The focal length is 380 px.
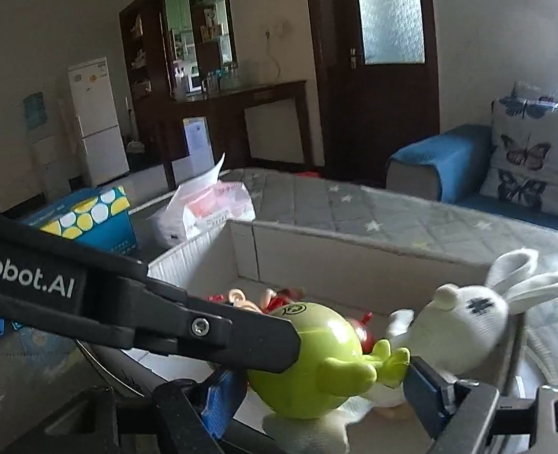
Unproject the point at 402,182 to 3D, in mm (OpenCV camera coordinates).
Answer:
(415, -157, 1242)

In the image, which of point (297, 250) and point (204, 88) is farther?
point (204, 88)

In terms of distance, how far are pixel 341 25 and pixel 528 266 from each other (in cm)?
254.5

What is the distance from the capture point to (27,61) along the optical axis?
3.342 m

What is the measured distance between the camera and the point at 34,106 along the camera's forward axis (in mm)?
3529

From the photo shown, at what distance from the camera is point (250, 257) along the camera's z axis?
0.380m

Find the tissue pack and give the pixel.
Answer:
(210,214)

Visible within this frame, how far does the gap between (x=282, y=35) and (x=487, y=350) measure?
2.662 metres

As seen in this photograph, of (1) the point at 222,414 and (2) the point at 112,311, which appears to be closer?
(2) the point at 112,311

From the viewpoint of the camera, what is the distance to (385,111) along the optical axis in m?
2.268

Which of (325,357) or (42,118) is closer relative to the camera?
(325,357)

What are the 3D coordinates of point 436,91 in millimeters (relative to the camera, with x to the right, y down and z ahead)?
(807, -744, 1816)

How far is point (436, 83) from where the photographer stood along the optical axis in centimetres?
179.6

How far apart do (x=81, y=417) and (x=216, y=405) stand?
0.129 ft

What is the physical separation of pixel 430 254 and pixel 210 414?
224mm

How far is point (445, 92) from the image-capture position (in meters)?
1.776

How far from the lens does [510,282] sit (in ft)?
0.677

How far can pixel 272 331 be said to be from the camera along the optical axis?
4.73 inches
